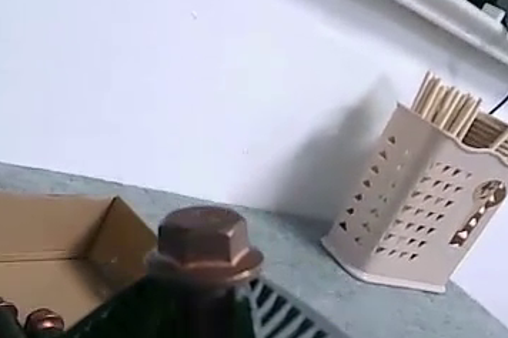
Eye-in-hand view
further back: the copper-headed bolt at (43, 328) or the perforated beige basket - The perforated beige basket.
